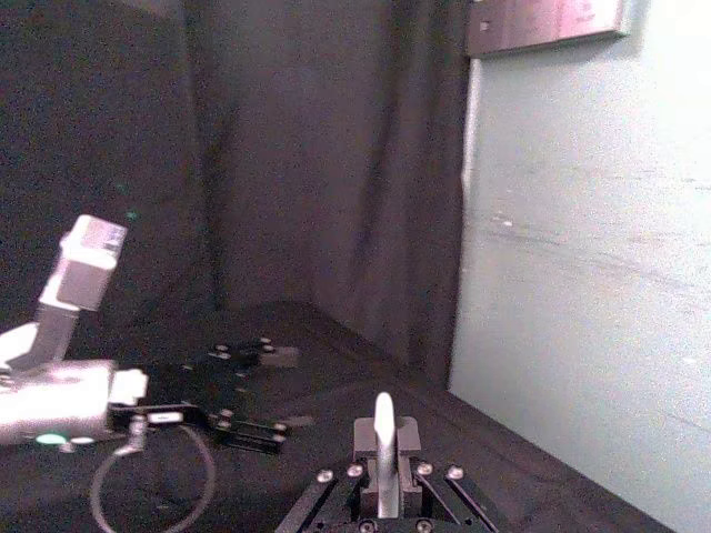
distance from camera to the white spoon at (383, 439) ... 0.145m
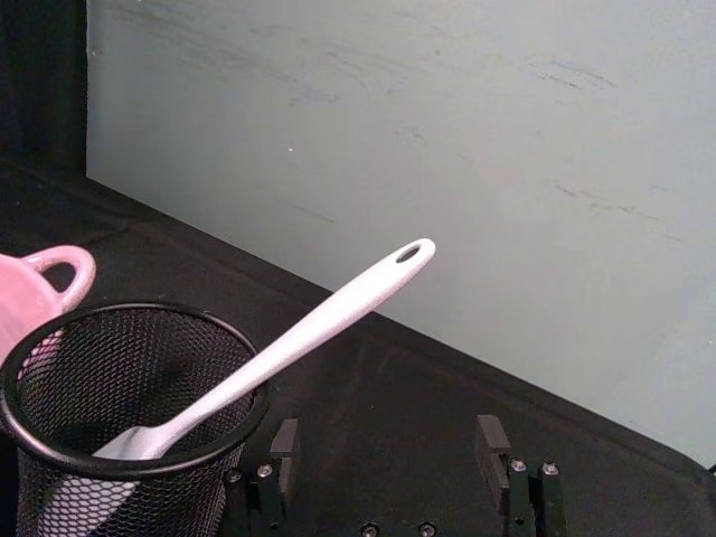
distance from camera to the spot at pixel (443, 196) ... 0.687m
